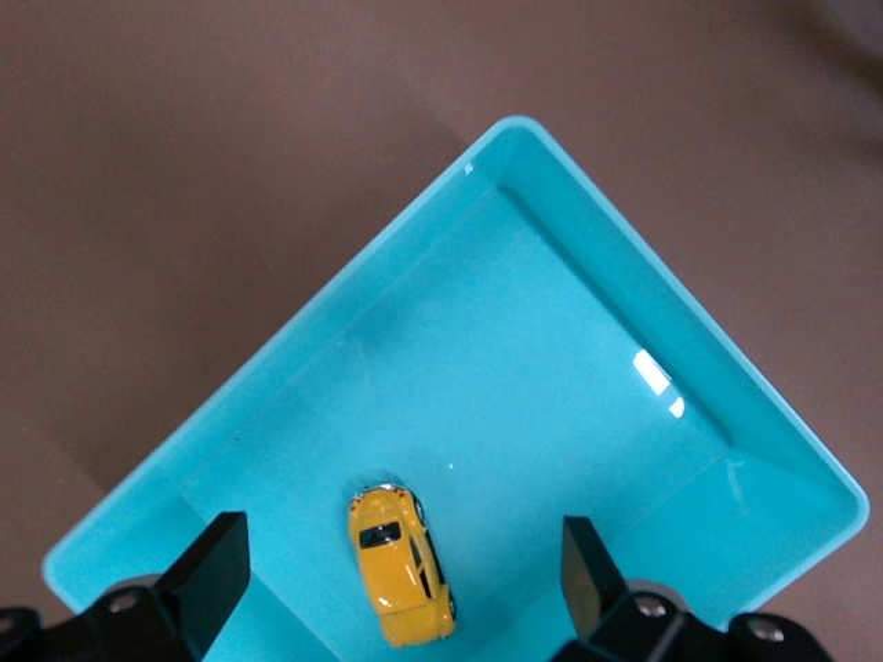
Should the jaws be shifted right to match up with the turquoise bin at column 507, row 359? Yes
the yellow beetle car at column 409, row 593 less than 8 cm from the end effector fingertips No
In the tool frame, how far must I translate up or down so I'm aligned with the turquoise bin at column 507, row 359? Up: 2.3 cm
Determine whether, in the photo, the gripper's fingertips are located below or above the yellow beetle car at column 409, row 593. Above
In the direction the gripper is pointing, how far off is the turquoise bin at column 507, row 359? 17.6 cm
